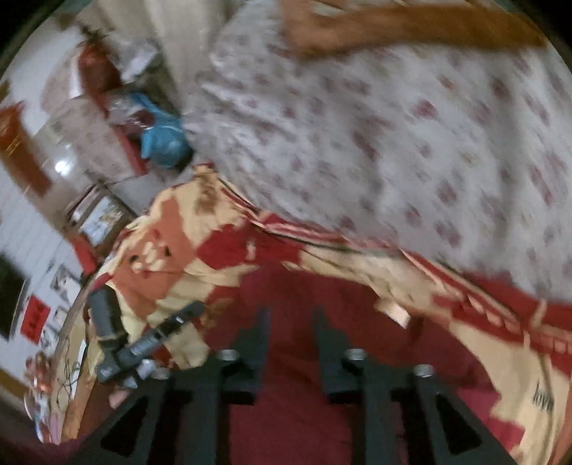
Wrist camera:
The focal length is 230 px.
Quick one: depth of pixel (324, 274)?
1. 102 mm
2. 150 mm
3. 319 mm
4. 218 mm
3. 319 mm
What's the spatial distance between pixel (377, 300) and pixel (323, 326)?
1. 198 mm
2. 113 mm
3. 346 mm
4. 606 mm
1. 198 mm
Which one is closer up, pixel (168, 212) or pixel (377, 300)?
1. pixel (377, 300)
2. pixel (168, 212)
1. pixel (377, 300)
